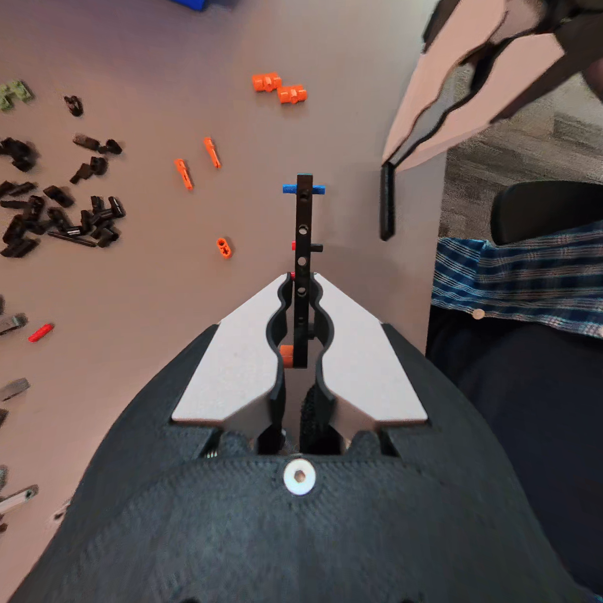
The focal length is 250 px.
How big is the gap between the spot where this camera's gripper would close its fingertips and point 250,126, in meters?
0.165

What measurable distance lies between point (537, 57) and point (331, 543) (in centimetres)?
24.4

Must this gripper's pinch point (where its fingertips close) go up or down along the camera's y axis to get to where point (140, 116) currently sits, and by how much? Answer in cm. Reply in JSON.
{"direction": "up", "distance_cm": 14.0}

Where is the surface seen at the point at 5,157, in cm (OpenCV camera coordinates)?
(-22.5, -11.0, 19.2)

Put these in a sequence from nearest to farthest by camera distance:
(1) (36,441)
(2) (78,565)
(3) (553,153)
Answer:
(2) (78,565)
(1) (36,441)
(3) (553,153)

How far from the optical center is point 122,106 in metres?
0.210

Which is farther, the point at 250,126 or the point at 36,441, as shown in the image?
the point at 250,126

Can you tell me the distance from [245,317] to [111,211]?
6.86 inches

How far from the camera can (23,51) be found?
203mm

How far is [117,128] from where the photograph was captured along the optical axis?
20.8 centimetres

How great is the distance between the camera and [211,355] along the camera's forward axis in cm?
8.1

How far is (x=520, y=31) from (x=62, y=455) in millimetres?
406

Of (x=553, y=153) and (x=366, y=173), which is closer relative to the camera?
(x=366, y=173)

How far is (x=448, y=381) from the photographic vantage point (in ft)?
0.239

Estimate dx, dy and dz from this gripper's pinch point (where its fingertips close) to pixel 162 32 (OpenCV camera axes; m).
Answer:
(-0.122, -0.221, 0.071)

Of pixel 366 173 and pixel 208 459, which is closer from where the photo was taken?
pixel 208 459

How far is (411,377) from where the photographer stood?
7.4 centimetres

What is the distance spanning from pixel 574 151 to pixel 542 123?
0.715 feet

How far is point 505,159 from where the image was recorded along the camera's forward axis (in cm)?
119.9

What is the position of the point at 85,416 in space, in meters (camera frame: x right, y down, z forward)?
(-0.155, 0.082, 0.182)

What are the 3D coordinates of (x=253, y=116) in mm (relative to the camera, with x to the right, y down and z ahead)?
(-43, -166, 227)

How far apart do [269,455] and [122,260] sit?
0.188 m

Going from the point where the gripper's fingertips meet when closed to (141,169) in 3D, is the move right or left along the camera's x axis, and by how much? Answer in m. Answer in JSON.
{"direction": "left", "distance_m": 0.131}

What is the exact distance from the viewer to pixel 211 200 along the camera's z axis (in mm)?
213

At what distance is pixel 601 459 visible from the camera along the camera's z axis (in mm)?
149

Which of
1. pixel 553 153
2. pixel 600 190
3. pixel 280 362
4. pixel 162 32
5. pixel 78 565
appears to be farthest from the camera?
pixel 553 153

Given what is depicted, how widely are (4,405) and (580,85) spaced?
2357mm
